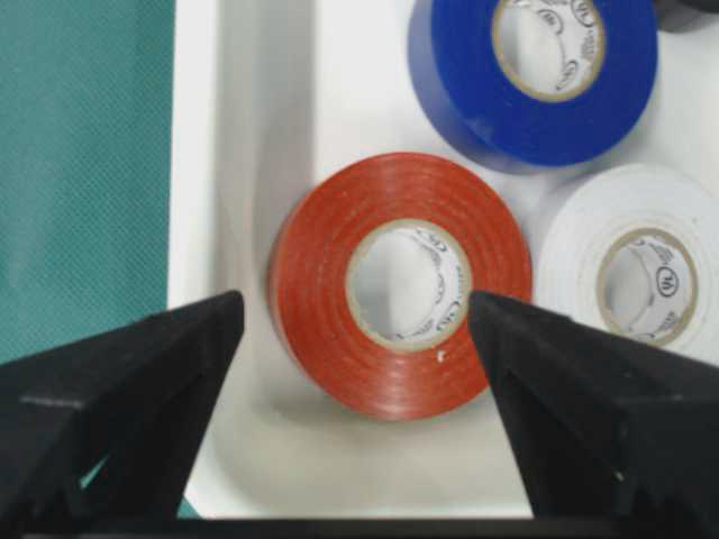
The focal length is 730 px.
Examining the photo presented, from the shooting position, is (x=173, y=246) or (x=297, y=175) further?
(x=297, y=175)

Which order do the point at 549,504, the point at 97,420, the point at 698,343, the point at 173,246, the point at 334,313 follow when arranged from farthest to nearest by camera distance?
the point at 698,343 → the point at 334,313 → the point at 173,246 → the point at 549,504 → the point at 97,420

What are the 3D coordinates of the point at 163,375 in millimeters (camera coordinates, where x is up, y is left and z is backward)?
(-14, 29, -110)

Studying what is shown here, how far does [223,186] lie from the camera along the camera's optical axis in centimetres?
17.4

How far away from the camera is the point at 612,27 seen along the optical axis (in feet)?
0.72

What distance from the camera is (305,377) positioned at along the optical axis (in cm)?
21.2

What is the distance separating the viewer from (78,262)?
200 millimetres

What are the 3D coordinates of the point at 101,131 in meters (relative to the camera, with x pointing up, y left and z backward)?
(0.041, 0.070, -0.202)

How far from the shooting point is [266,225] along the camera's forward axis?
0.21 meters

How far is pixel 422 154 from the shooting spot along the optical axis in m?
0.20

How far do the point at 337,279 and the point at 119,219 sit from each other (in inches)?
2.49

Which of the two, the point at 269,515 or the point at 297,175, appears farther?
the point at 297,175

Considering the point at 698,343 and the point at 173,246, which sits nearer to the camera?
the point at 173,246

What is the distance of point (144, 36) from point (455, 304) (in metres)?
0.12

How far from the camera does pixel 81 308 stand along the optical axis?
20.0 centimetres

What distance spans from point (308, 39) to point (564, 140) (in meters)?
0.08

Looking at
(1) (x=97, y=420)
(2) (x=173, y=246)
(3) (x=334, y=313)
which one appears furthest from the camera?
(3) (x=334, y=313)

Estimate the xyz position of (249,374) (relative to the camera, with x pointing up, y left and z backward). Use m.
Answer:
(-0.027, 0.030, -0.206)

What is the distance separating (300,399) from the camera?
8.31 inches

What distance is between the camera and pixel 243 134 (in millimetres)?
197

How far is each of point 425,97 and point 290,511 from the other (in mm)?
122

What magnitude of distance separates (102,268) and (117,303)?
1.0cm

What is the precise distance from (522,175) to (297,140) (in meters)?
0.07
